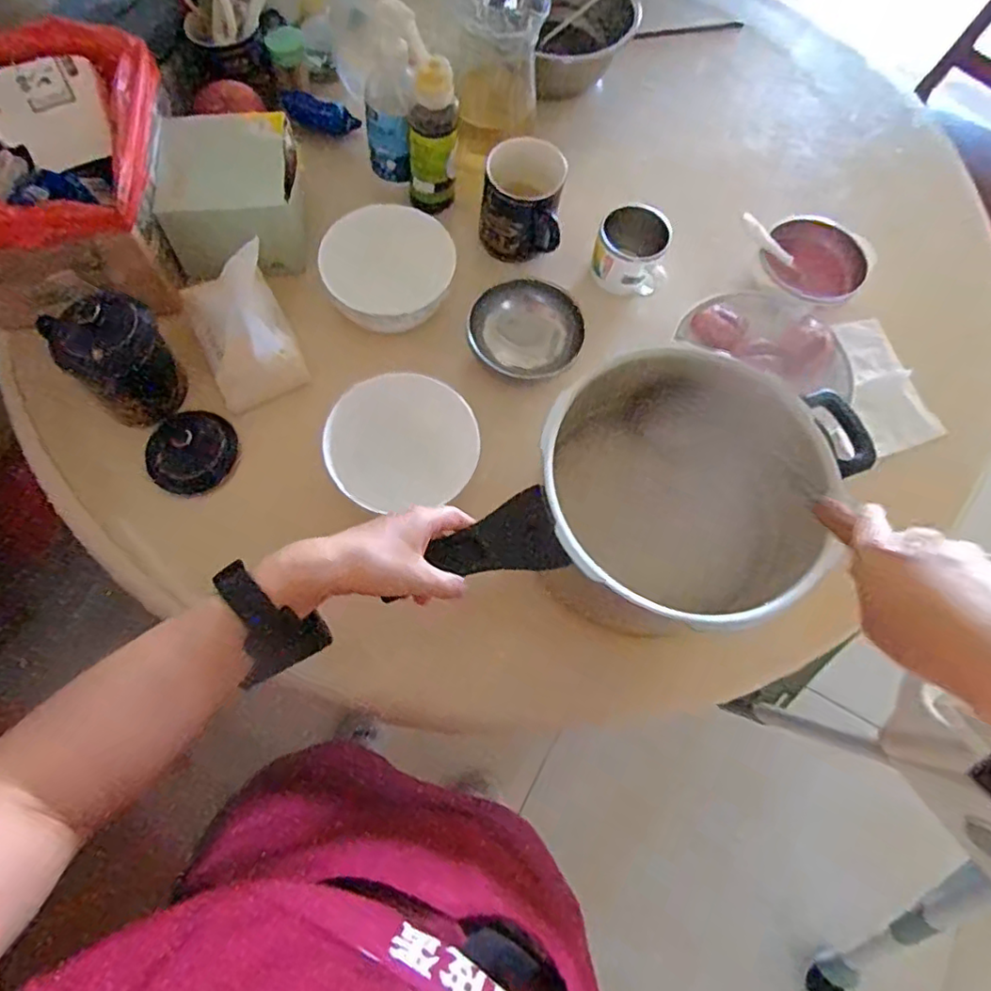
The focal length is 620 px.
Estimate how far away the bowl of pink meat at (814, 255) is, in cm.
73.1
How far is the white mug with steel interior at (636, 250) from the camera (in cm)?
73.0
